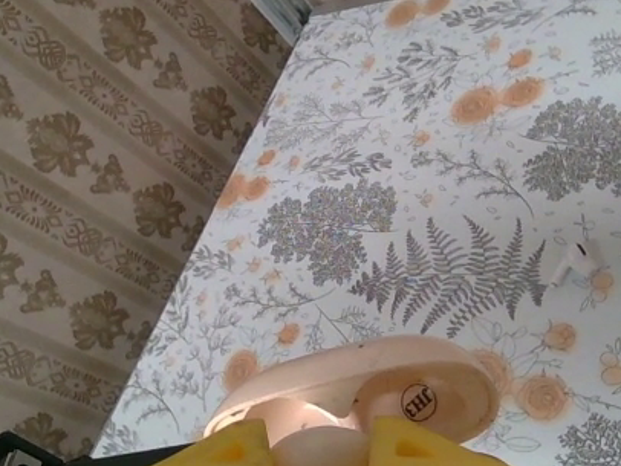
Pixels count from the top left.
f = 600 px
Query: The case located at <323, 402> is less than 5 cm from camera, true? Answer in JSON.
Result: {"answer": false}
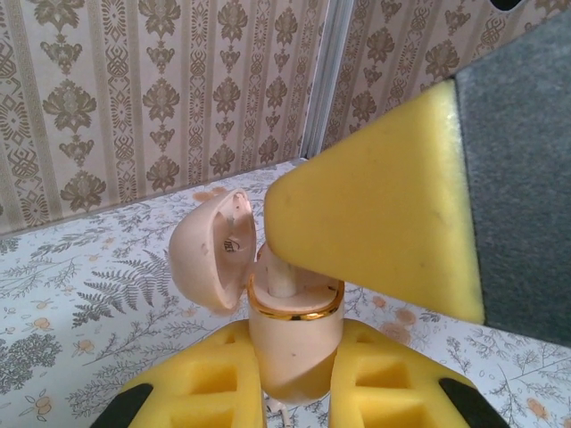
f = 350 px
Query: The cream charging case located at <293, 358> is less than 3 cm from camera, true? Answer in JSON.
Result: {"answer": false}
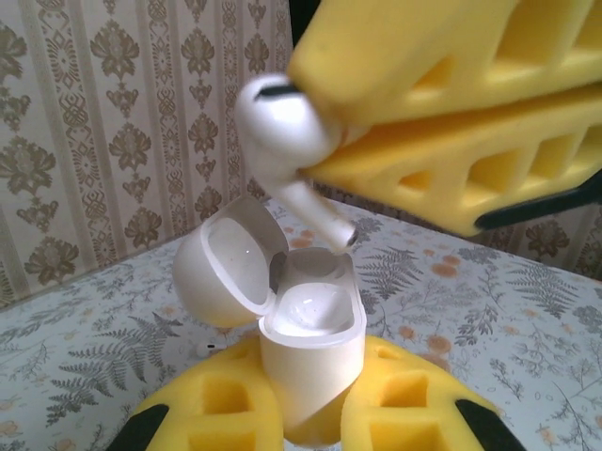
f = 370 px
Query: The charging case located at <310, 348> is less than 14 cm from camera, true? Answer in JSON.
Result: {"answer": true}
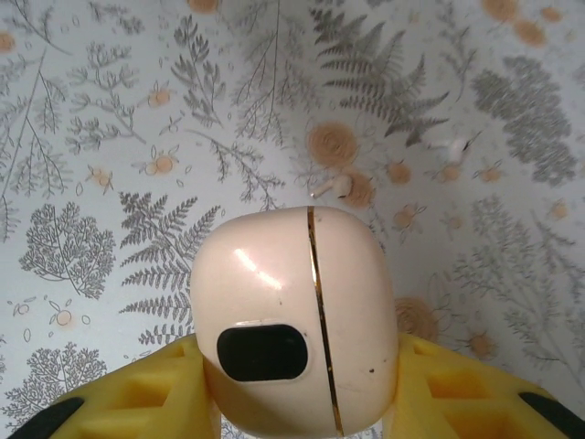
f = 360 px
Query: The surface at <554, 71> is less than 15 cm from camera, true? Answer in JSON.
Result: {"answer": false}
